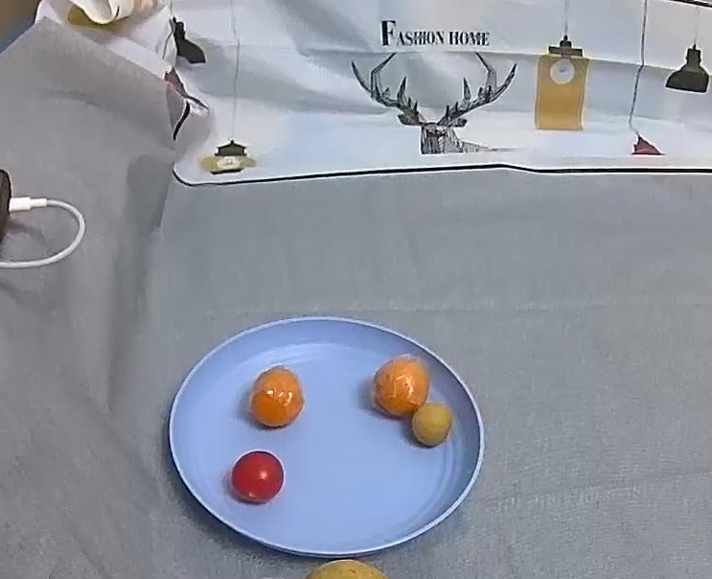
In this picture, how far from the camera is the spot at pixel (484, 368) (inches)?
~21.1 inches
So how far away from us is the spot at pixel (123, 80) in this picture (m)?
~0.564 metres
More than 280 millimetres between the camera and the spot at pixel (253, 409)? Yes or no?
yes
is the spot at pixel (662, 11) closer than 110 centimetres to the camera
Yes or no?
yes
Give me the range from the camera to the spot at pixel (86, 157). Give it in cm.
~50.4 centimetres
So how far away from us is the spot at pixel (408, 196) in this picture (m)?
~0.716 metres
